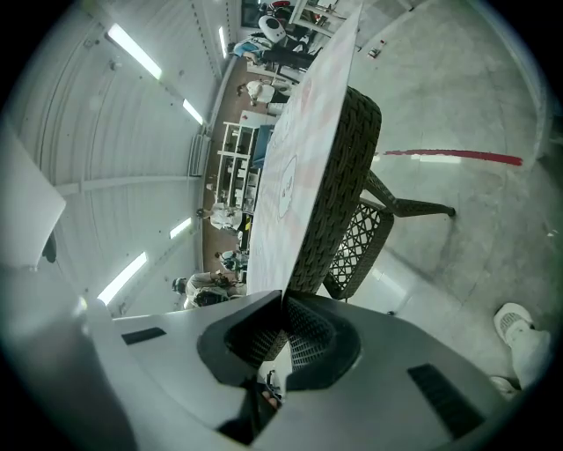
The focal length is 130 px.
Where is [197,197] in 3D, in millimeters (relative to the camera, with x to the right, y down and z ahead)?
(-3297, -1166, 4565)

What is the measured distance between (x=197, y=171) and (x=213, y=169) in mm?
590

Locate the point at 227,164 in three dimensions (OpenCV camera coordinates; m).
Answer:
(-1.999, -2.322, 4.353)

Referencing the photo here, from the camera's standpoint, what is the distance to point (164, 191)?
275.4 centimetres

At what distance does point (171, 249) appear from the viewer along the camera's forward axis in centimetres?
347.0

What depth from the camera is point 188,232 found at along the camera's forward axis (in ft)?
14.901

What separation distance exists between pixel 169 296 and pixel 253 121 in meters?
6.593

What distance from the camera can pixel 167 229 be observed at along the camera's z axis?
3.175 meters

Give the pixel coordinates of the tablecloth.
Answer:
(300,158)

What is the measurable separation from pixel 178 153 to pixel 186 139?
0.586 metres

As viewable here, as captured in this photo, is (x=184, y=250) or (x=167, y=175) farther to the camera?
(x=184, y=250)

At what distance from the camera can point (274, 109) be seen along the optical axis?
3913mm

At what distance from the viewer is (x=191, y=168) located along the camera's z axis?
3.796 m

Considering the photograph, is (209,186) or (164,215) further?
(209,186)

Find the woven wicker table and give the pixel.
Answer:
[340,189]

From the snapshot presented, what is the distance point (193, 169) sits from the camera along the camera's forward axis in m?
3.937

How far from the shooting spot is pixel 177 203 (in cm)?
352.7

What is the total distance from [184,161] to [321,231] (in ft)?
16.452

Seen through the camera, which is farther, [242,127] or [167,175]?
[242,127]
